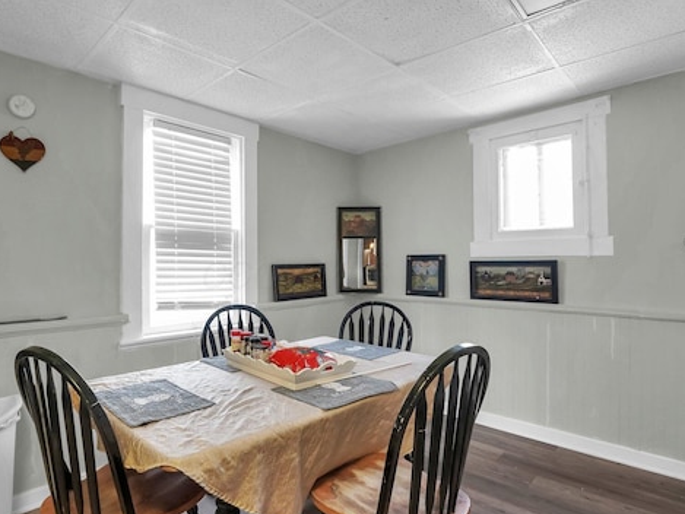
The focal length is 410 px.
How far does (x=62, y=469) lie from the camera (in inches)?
44.9

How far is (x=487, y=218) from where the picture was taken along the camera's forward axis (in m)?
3.43

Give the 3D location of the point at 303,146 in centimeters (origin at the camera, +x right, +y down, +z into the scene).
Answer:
(-37, -98, 375)

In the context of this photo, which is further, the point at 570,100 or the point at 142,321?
the point at 570,100

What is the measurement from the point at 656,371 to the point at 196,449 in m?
2.87

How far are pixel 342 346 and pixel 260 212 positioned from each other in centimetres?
142

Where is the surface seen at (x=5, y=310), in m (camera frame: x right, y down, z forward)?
(-1.76, 0.28, 1.97)

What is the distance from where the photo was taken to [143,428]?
1.24 metres

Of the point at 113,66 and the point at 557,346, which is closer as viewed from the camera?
the point at 113,66

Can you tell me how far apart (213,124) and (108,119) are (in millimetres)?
732

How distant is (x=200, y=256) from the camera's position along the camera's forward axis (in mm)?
2919

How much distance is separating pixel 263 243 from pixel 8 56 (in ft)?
6.43

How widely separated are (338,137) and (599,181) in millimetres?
1991

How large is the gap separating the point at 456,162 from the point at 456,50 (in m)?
1.39

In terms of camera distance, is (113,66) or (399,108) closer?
(113,66)

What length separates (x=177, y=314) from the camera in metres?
2.75

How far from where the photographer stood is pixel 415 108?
3.14 m

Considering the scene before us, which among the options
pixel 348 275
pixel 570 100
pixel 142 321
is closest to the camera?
pixel 142 321

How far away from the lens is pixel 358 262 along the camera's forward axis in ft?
13.3

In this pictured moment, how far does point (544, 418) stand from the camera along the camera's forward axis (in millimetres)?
3151

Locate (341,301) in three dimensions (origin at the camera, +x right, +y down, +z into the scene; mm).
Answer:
(-34, 437, 4033)

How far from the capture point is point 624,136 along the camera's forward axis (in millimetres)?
2922

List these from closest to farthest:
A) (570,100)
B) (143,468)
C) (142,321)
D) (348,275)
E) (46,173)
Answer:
(143,468), (46,173), (142,321), (570,100), (348,275)
